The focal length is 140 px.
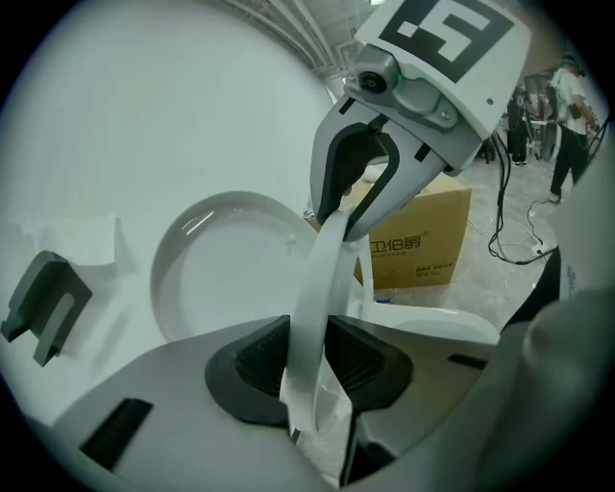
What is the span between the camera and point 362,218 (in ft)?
0.360

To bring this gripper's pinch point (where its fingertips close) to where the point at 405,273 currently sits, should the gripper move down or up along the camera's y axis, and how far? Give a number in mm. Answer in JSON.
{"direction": "down", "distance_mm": 113}

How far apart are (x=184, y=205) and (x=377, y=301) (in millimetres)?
1087

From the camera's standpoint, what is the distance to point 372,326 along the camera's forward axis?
0.073 metres

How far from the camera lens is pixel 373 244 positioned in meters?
0.705

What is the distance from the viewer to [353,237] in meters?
0.126

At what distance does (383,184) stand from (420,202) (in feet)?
1.945

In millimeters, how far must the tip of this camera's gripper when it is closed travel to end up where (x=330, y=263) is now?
40

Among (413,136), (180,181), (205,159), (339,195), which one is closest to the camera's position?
(413,136)

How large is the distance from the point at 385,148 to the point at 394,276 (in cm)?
89.7

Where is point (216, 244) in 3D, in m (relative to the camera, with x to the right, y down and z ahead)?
(-0.149, -0.002, 0.212)

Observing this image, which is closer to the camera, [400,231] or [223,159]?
[223,159]

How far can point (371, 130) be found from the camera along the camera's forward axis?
3.44 inches

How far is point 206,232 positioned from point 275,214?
143mm

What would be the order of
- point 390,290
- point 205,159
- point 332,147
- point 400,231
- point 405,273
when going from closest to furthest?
point 332,147 → point 205,159 → point 400,231 → point 405,273 → point 390,290

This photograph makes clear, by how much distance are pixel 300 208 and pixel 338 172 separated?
649mm

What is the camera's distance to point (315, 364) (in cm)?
7.7

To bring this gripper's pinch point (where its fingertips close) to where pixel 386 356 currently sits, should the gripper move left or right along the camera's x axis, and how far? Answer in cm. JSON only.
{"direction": "right", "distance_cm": 2.3}

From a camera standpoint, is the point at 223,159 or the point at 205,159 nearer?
the point at 205,159

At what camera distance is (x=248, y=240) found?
259 millimetres

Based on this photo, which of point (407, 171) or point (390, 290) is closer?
point (407, 171)

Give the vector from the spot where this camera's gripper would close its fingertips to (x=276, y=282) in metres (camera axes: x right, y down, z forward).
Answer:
(-0.075, 0.022, 0.179)

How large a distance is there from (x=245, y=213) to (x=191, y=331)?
0.212m

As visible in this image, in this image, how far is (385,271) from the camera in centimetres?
80.2

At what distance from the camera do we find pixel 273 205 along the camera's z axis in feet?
0.936

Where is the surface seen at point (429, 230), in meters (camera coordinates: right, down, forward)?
(0.551, -0.071, 0.556)

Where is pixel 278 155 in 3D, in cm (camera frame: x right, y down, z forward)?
(-15.2, -44.6, 64.2)
